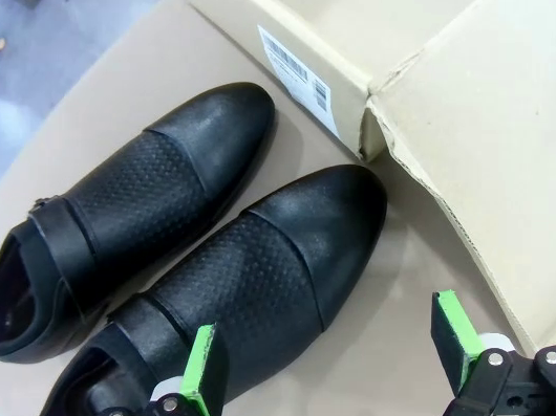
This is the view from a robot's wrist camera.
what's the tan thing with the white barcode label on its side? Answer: a cardboard box
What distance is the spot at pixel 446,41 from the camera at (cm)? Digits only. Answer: 12.3
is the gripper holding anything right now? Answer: no, its jaws are open
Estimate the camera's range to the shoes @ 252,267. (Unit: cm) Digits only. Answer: 20.4
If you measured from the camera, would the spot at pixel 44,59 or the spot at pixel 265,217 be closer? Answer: spot at pixel 265,217
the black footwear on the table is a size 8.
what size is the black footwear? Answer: it's a size 8.
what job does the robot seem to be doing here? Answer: packing shoes into a box
